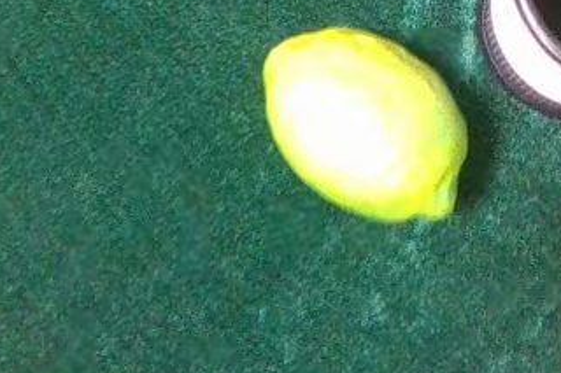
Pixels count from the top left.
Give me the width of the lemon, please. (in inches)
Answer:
2.8 in.
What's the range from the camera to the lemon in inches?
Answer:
14.9 in.
